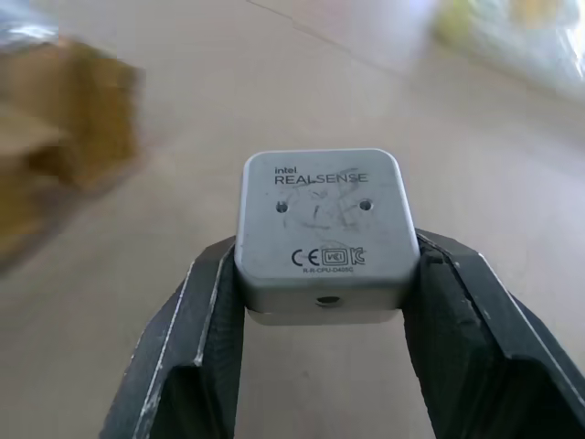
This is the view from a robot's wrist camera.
Q: Given 5.9 inches, is the surface at (x=290, y=163) nearer the camera than that?
A: Yes
Q: How far apart, point to point, are the surface at (x=483, y=414) and the surface at (x=290, y=163)? Report lengths in inches.
A: 2.8
Q: Could you check which is nearer to the camera, the surface at (x=135, y=272) or the surface at (x=483, y=414)?
A: surface at (x=483, y=414)
